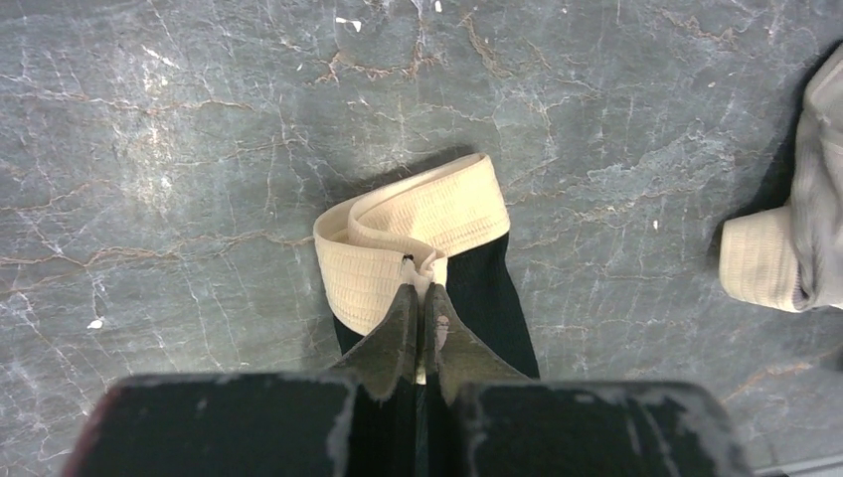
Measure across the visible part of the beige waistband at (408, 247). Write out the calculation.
True size ≈ 8.0 cm
Endpoints: (323, 280), (505, 210)
Size in the image = sqrt((505 - 323)^2 + (280 - 210)^2) = 195 px
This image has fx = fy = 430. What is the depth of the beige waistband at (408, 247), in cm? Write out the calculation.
Distance from the camera = focal length * true size / size in the image = 430 * 8.0 / 195 = 17.6 cm
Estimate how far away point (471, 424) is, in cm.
3.2
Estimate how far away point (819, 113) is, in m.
0.217
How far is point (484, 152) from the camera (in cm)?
18.9
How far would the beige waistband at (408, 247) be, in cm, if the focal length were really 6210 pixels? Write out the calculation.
Distance from the camera = focal length * true size / size in the image = 6210 * 8.0 / 195 = 254.8 cm
